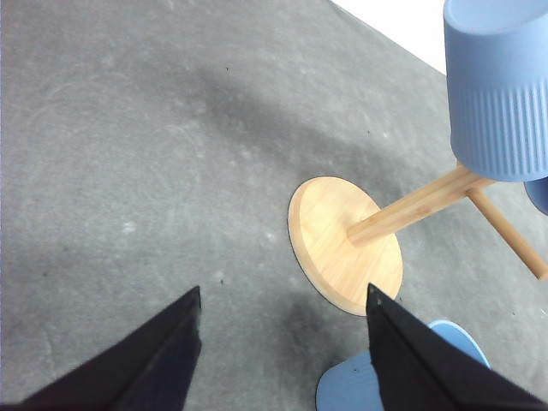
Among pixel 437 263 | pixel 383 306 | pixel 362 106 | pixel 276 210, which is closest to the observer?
pixel 383 306

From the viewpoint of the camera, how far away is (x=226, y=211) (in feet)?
1.112

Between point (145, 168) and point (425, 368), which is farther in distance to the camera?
point (145, 168)

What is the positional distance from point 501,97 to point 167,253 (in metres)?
0.236

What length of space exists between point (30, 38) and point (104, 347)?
0.790 feet

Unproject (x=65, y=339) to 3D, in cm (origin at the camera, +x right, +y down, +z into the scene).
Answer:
(-12.7, 7.8, 22.6)

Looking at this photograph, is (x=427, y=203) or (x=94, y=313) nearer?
(x=94, y=313)

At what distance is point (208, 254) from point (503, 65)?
0.231 meters

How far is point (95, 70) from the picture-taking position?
32.5cm

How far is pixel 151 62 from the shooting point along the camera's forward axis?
367 mm

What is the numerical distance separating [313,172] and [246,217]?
0.396 feet

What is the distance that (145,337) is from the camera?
0.093 meters

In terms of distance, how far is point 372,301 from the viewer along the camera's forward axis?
0.401 ft

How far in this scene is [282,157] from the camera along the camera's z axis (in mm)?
417

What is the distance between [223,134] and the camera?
37.9 cm

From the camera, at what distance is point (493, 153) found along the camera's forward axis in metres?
0.235

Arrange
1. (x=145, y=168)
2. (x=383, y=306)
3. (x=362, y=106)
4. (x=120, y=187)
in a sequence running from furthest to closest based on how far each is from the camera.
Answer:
(x=362, y=106), (x=145, y=168), (x=120, y=187), (x=383, y=306)

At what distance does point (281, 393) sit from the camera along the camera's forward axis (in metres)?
0.291

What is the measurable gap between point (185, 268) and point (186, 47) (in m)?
0.241

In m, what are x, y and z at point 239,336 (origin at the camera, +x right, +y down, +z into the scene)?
(-0.034, 0.099, 0.293)

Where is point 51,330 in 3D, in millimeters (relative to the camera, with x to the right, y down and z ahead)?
(-134, 72, 224)

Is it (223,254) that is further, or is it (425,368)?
(223,254)

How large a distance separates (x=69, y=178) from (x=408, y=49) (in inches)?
29.06
